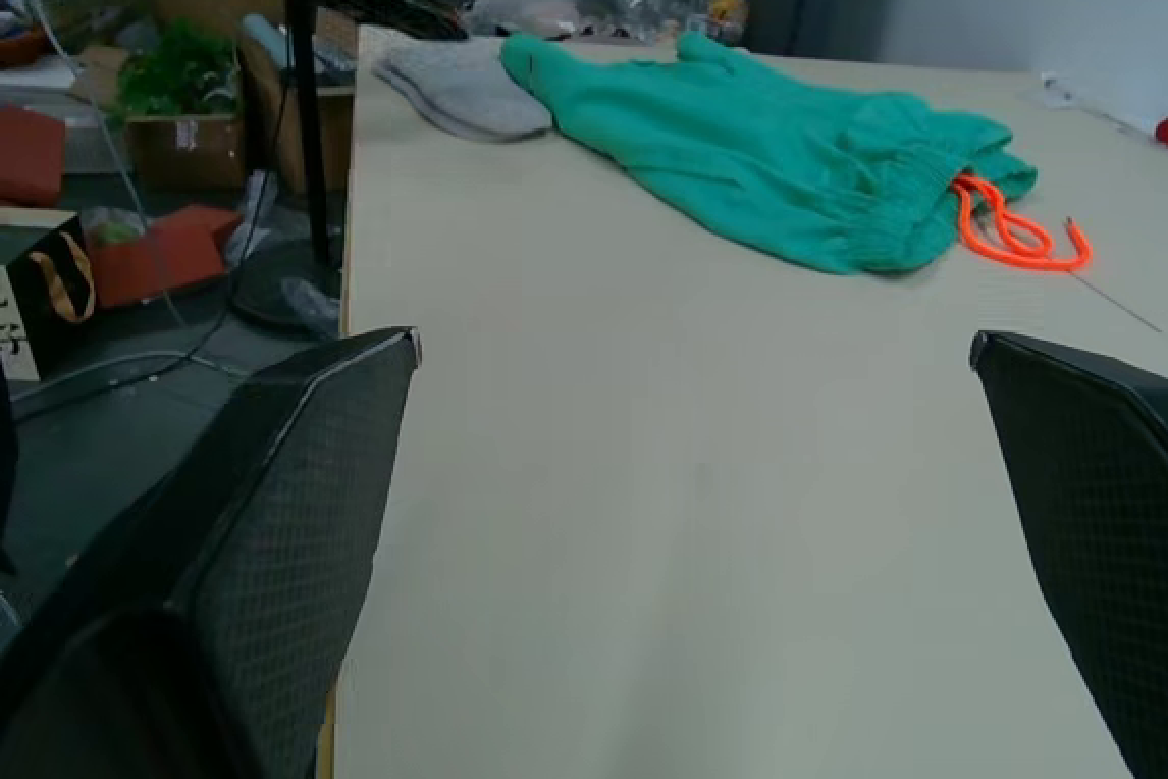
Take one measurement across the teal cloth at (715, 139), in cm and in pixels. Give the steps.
Real size ≈ 31.4 cm
Opposite edges: (518, 83), (957, 208)
Size in the image = √((957 - 518)² + (208 - 83)²) = 456 px
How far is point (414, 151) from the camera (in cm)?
47.9
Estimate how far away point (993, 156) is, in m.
0.554
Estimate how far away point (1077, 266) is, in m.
0.448
